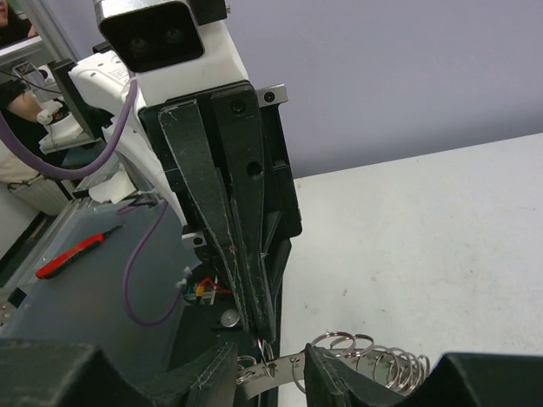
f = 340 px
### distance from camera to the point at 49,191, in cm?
That's 207.4 centimetres.

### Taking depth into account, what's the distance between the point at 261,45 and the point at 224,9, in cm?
About 49.0 centimetres apart.

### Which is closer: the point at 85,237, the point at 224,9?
the point at 224,9

